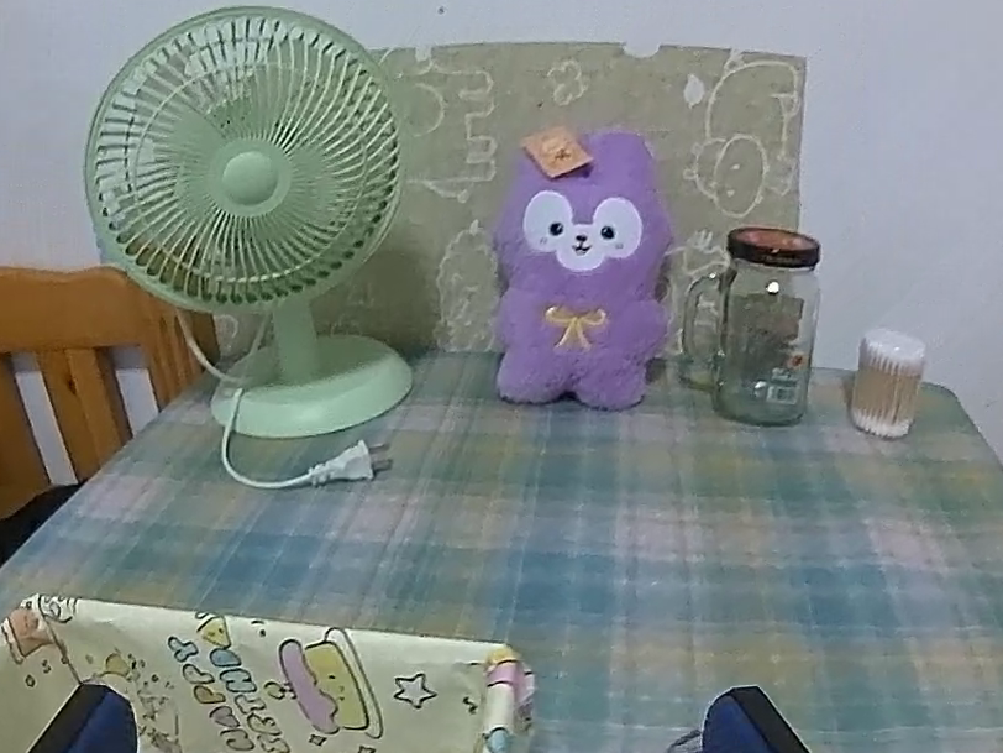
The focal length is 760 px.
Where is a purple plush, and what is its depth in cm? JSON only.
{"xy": [581, 277], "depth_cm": 54.7}
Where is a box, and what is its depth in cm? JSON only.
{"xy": [298, 675], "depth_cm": 25.9}
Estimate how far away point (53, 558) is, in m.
0.473
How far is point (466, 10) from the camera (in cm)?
54.3
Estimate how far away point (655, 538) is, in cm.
44.2
